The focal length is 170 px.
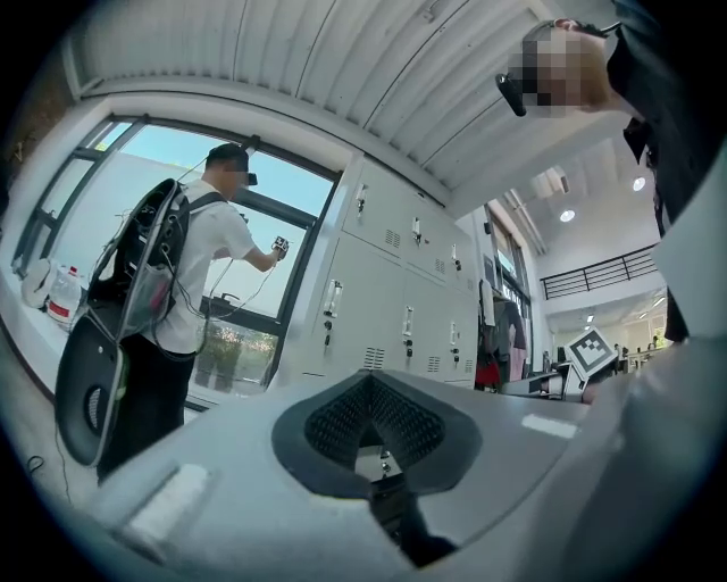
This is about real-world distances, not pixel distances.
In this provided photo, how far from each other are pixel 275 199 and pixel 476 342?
172.7cm

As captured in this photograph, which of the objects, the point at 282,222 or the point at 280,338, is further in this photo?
the point at 282,222

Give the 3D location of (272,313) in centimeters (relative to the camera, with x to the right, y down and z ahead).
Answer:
(-61.2, 18.0, 105.7)

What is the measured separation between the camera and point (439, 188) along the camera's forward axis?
1.738 m

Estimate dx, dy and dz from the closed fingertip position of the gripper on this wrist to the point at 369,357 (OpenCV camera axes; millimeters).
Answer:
(9, 162, 385)

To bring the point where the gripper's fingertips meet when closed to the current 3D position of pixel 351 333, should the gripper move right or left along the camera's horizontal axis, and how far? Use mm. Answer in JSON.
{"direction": "left", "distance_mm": 44}

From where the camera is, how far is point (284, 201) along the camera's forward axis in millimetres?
1253

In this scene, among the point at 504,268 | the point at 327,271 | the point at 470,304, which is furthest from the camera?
the point at 504,268

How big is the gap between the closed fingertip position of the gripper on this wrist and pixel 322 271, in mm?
407

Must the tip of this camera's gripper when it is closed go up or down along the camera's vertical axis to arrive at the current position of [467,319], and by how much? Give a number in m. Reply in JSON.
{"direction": "down", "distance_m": 0.121}

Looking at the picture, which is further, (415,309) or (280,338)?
(280,338)

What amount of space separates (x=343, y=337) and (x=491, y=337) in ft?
4.909

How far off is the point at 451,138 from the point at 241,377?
8.532 ft

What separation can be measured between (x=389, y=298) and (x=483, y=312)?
128.2cm

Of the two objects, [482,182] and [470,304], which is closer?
[470,304]

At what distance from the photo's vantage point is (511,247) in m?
4.500

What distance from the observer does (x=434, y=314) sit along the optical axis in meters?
0.678

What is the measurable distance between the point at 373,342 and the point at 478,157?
202.9cm

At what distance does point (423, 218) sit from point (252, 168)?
1.505 meters

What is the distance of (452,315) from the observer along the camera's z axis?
74.1 cm

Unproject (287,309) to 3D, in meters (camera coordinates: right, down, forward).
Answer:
(-0.516, 0.160, 1.102)

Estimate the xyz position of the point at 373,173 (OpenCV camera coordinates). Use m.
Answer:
(0.041, -0.508, 0.691)

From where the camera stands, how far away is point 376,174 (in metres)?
0.702

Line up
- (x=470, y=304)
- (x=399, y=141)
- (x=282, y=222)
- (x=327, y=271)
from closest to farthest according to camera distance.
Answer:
(x=327, y=271) < (x=470, y=304) < (x=282, y=222) < (x=399, y=141)

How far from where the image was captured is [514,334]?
1.313 m

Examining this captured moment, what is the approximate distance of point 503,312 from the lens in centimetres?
135.0

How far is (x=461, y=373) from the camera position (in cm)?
70.1
